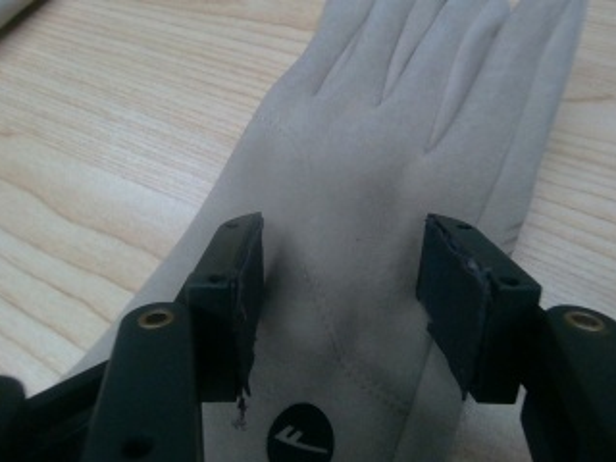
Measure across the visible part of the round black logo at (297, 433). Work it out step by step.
True size ~ 1.3 cm
Edge pixels: (270, 433), (332, 433)
Apparent size = 332 - 270 = 62 px
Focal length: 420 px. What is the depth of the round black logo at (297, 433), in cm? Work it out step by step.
Depth = focal length * true size / apparent size = 420 * 1.3 / 62 = 8.8 cm
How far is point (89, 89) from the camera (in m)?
0.153
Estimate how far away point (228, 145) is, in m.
0.139
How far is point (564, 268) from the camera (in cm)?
11.6
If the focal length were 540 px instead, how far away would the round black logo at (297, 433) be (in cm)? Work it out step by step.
Depth = focal length * true size / apparent size = 540 * 1.3 / 62 = 11.3 cm
